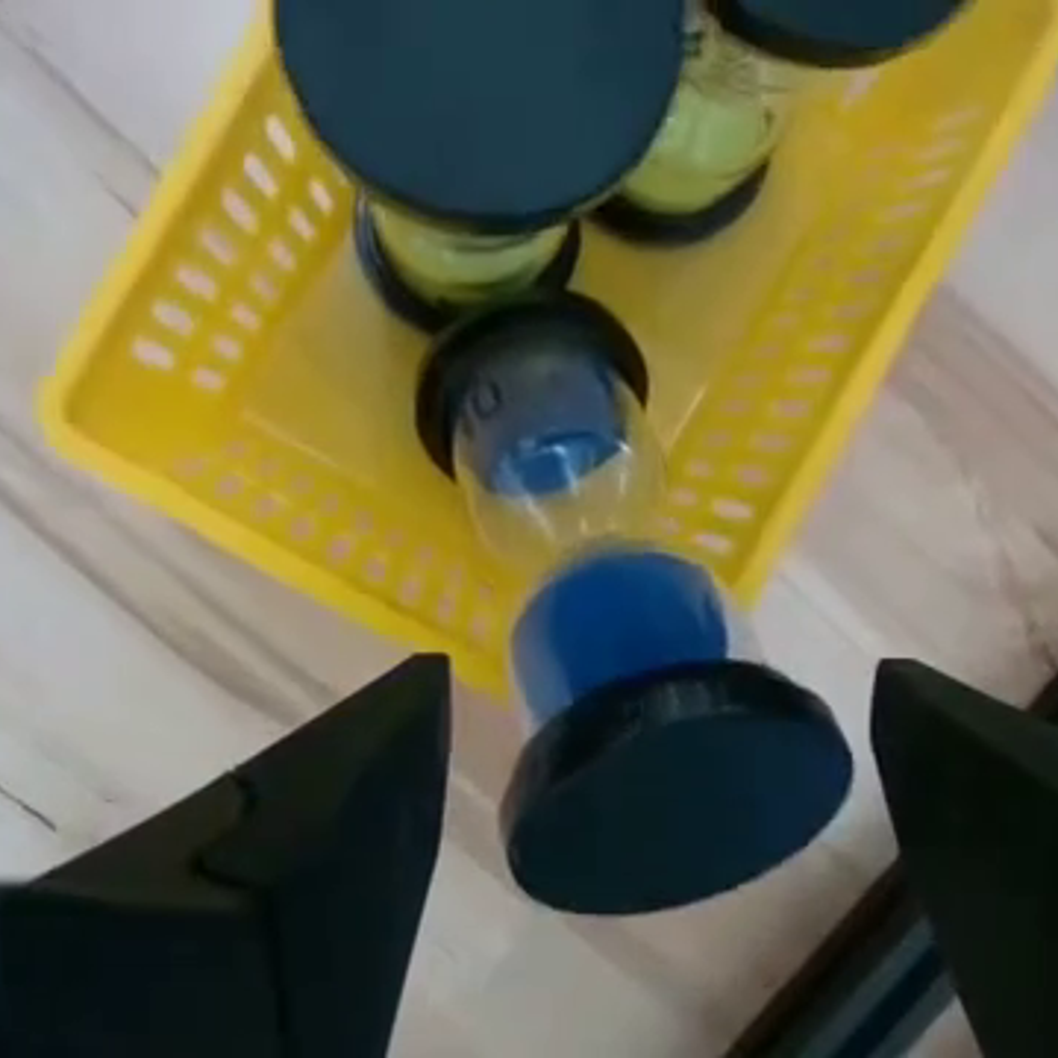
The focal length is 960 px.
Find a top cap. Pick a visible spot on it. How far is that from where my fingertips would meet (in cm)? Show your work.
Where the fingertips would meet: at (667, 697), depth ~ 10.9 cm
Top cap: at (486, 104), depth ~ 10.9 cm
Ahead = object depth - fingertip depth = 10.9 - 10.9 = 0.0 cm
Right of the fingertips ~ -2.1 cm
Down from the fingertips ~ -6.8 cm
Distance = sqrt(ahead**2 + right**2 + down**2) = sqrt(0.0**2 + (-2.1)**2 + (-6.8)**2) = 7.1 cm
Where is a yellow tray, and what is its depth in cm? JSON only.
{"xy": [224, 401], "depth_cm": 19.1}
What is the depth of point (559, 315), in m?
0.169
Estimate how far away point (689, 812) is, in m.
0.117
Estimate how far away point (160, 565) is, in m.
0.202
